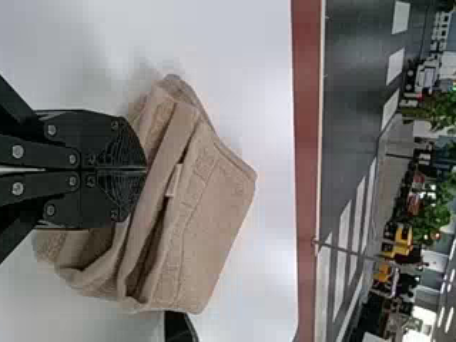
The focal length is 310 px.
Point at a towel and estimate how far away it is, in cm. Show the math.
Position in the image: (144, 262)
Endpoints: (100, 296), (219, 140)
Apparent span = √((219 - 100)² + (296 - 140)²) = 196 px
Actual span ≈ 18.0 cm
Distance = focal length · actual span / apparent span = 310 · 18.0 / 196 = 28.5 cm
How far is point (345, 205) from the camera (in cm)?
457.9
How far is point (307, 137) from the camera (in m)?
2.917
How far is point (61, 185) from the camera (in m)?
0.138
